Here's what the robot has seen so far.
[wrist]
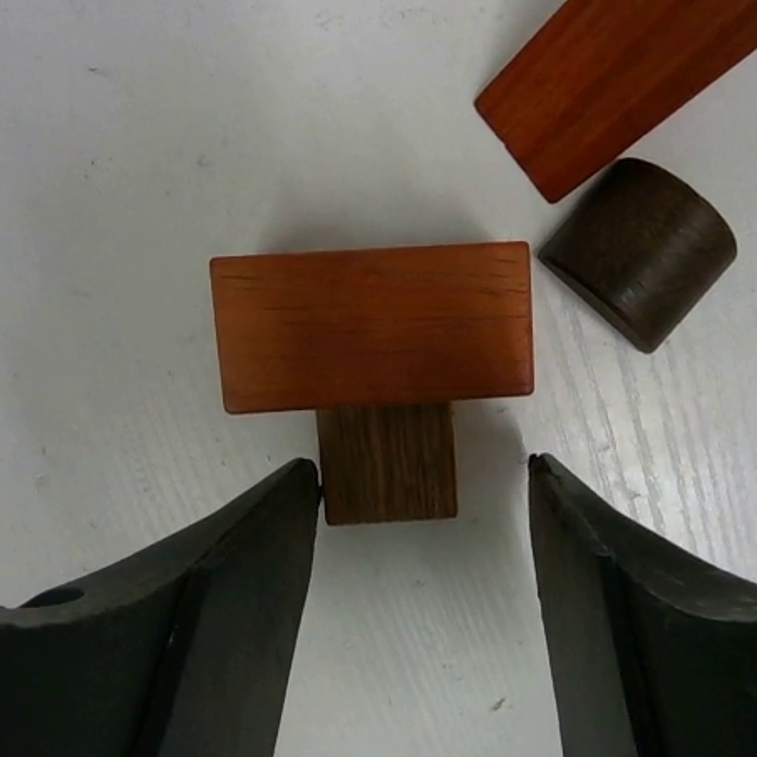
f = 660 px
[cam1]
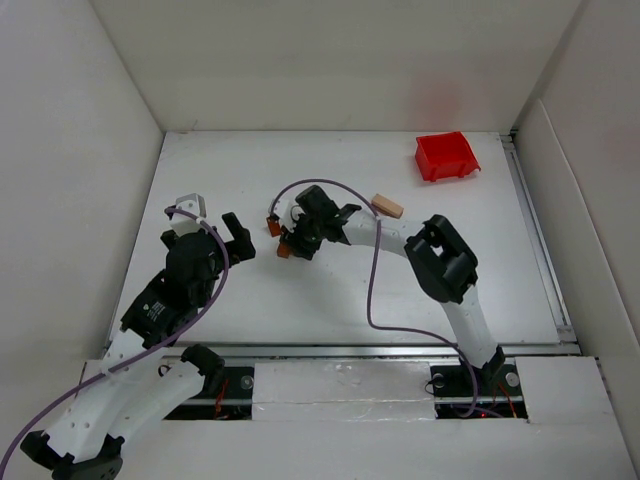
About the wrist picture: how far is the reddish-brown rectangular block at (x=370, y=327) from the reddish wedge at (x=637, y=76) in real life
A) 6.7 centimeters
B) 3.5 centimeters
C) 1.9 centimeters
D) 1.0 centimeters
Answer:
A
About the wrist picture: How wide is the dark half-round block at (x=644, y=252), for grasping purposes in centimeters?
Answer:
3.3 centimeters
